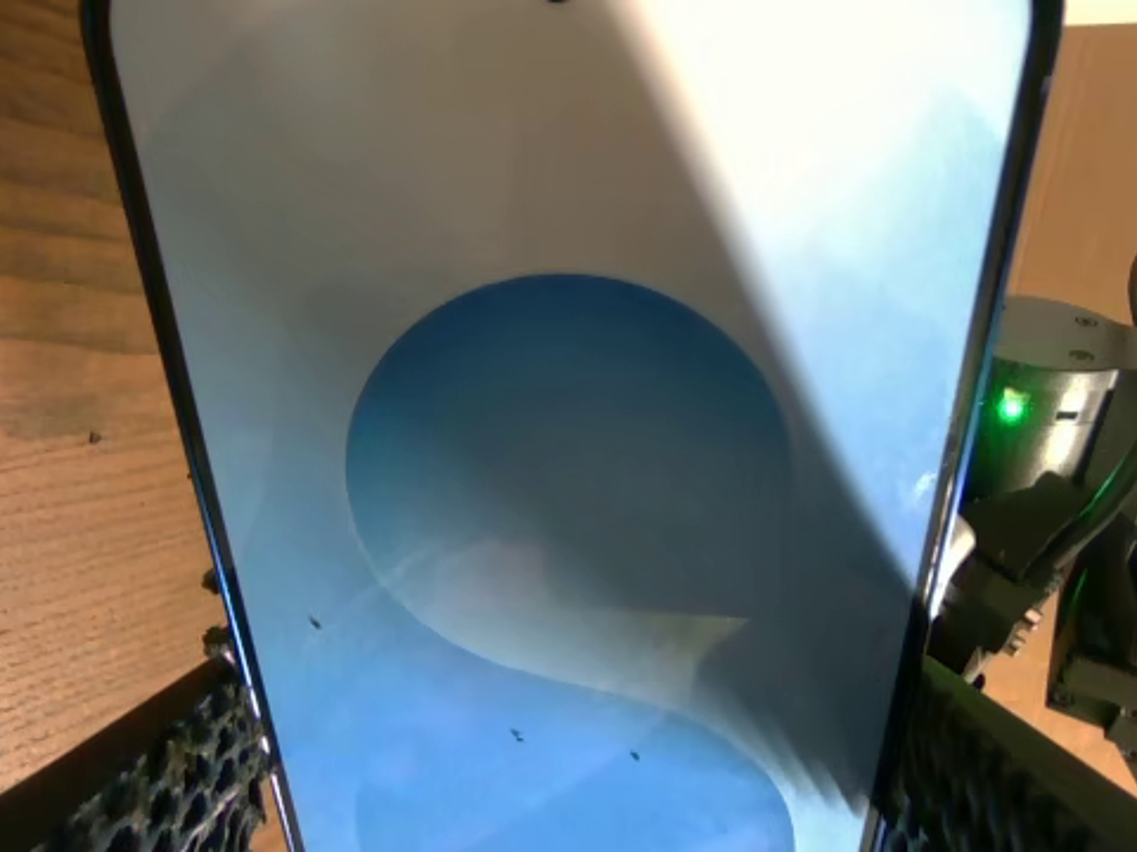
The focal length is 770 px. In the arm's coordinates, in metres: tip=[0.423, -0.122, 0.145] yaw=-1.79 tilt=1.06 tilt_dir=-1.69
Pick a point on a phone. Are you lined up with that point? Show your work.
Phone: pixel (572, 247)
Going straight down, the gripper lands at: (573, 698)
Gap right in the picture ≈ -0.009 m
Gap up in the picture ≈ 0.056 m
Picture right, in the arm's axes = (cos(yaw), sin(yaw)) = (cos(-1.79), sin(-1.79)) = (-0.217, -0.976)
Picture up, in the arm's axes = (-sin(yaw), cos(yaw)) = (0.976, -0.217)
Move = gap right * picture right + gap up * picture up = -0.009 * (-0.217, -0.976) + 0.056 * (0.976, -0.217) = (0.057, -0.003) m
New position = tip + move = (0.423, -0.122) + (0.057, -0.003) = (0.480, -0.125) m
Length of the move = sqrt(0.057^2 + (-0.003)^2) = 0.057 m
Lined up (within 0.02 m)? 0.057 >= 0.02, so no
